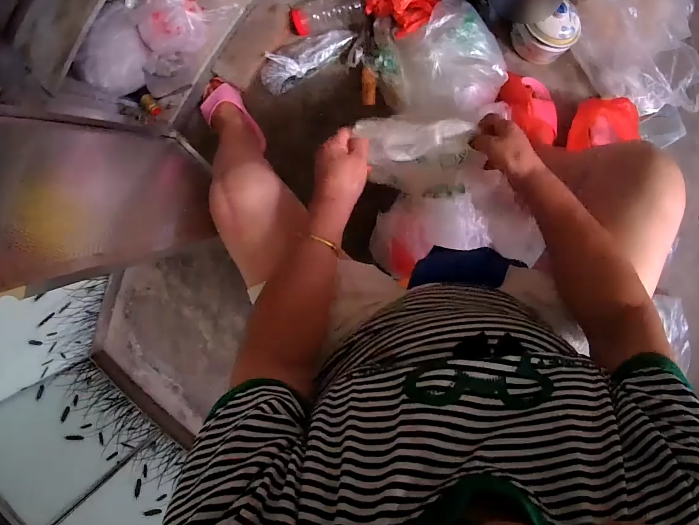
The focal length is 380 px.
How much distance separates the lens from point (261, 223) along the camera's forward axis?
46.6 centimetres

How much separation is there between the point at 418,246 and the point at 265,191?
354 millimetres

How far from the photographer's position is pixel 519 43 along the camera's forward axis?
0.670 meters

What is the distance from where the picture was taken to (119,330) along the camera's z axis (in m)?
1.043

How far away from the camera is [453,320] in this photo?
36.8cm

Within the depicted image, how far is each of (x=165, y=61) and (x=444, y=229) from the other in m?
0.741

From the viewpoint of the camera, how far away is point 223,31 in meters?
0.709

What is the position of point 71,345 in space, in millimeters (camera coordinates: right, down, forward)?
(-793, 253, 843)

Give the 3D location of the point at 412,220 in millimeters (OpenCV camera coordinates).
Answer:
(123, -82, 730)

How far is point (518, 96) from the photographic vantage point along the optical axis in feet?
2.183

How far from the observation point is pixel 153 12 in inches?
23.13

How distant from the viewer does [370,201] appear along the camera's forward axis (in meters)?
0.766

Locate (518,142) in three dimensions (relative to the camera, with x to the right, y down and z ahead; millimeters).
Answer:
(207, -145, 412)

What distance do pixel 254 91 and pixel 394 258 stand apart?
52.8 centimetres

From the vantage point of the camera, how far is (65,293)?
714 mm
